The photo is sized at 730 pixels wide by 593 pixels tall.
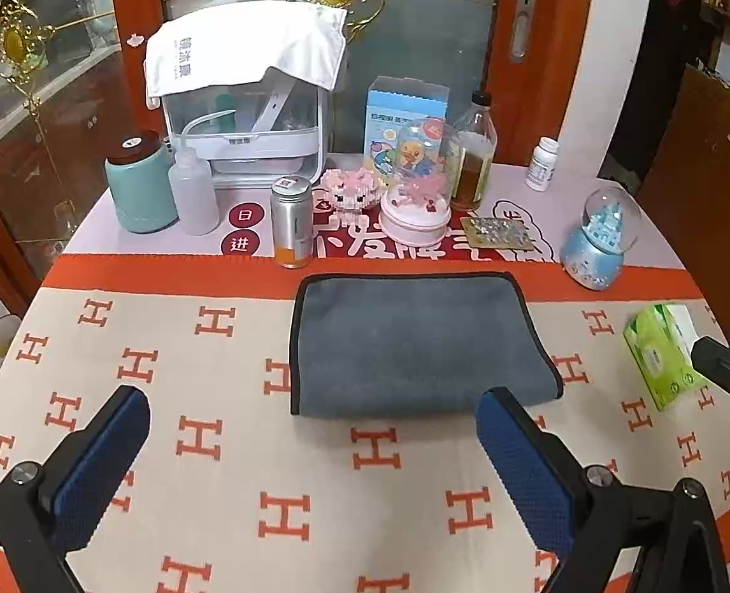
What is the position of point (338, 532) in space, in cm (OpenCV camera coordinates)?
(-1.7, 21.2, 30.8)

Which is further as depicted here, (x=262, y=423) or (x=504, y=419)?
(x=262, y=423)

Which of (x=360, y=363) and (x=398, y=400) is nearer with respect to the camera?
(x=398, y=400)

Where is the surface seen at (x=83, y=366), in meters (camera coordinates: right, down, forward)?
(-0.330, 0.089, 0.374)

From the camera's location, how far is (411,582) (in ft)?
0.921

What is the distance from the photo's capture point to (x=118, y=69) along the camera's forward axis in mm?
588

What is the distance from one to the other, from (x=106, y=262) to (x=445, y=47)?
69.8 centimetres

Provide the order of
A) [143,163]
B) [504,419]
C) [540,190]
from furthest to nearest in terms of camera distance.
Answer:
[540,190], [143,163], [504,419]

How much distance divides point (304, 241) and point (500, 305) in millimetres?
262

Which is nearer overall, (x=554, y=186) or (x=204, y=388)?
(x=204, y=388)

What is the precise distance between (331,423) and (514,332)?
0.243 metres

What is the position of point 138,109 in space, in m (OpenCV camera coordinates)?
(-0.423, -0.359, 0.596)

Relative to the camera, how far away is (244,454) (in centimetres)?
34.5

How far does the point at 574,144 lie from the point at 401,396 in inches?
28.24

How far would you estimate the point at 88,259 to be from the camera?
1.592 ft

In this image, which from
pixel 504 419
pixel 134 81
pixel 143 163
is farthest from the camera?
pixel 134 81

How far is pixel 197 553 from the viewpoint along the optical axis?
0.273 metres

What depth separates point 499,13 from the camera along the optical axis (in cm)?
55.2

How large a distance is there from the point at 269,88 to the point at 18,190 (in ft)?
2.841

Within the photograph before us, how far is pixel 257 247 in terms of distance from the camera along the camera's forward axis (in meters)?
0.534

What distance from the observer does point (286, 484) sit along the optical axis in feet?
1.089

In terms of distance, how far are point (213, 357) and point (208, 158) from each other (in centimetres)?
32.1

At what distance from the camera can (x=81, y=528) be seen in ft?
0.197
